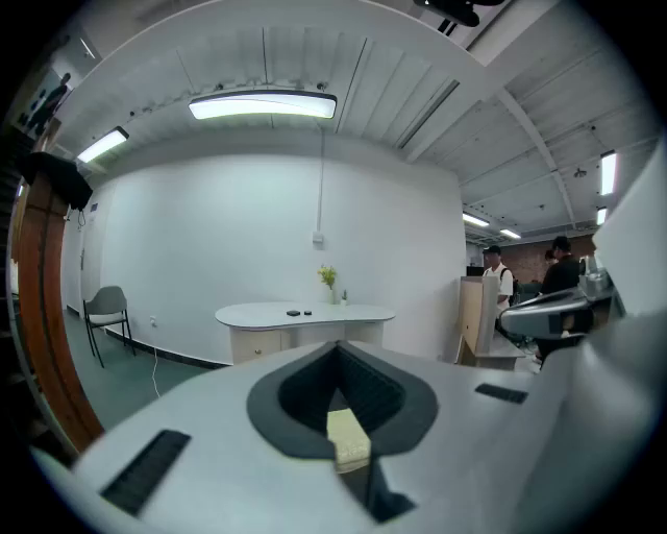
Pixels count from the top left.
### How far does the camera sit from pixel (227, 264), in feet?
3.9 feet from the camera.

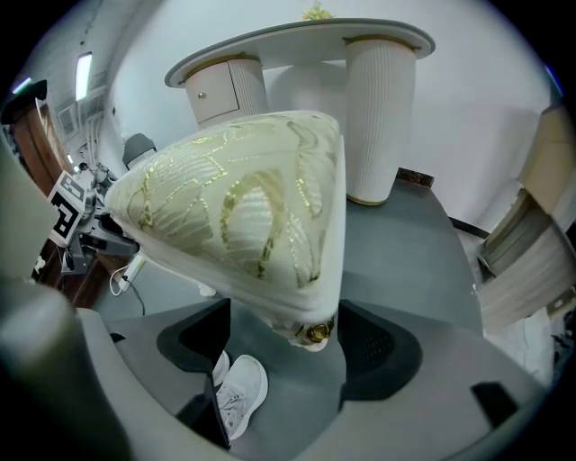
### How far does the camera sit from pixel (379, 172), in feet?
1.6 feet from the camera.

